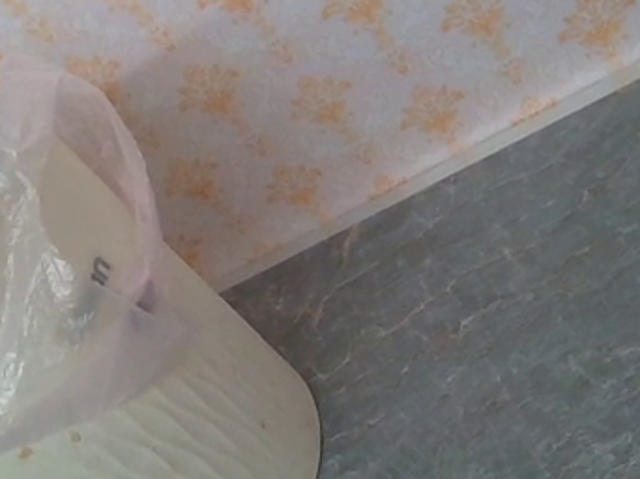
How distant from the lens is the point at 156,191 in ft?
2.220

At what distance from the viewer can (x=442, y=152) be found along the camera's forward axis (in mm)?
650

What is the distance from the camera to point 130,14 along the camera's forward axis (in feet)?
1.830

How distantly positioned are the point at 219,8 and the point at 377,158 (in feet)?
0.633

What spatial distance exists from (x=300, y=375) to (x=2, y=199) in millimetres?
317

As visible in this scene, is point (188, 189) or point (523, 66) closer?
point (523, 66)

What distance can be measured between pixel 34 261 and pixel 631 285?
353 millimetres

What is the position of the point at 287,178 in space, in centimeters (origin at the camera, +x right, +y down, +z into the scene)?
(-3.0, -5.5, 67.3)

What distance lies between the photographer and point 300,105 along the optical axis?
0.621m

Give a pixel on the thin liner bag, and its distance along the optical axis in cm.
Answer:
[57, 274], 31.5 cm

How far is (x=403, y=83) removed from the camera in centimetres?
61.0

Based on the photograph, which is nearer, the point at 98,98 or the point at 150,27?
the point at 98,98

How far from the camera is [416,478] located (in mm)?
466

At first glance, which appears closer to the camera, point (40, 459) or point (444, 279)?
point (40, 459)

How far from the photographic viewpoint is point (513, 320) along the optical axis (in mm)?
497

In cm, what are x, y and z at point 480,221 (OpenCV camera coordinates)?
(12.3, -1.3, 56.9)

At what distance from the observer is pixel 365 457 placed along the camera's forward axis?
1.629ft

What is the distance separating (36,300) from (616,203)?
0.383 m
